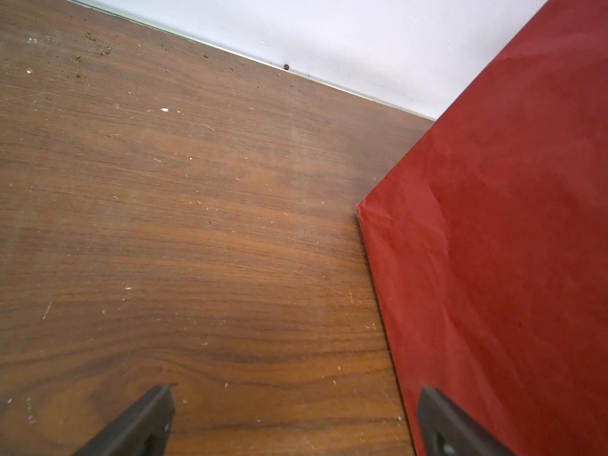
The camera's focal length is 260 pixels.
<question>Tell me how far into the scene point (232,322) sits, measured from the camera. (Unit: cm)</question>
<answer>roughly 16.9 centimeters</answer>
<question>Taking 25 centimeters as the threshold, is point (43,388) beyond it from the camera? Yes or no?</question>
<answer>no</answer>
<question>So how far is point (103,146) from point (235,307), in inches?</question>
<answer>roughly 6.5 inches</answer>
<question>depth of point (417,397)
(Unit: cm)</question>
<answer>roughly 17.5 centimeters</answer>
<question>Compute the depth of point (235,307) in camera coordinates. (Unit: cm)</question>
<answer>roughly 17.5 centimeters</answer>
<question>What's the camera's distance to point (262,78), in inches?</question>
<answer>roughly 13.1 inches</answer>
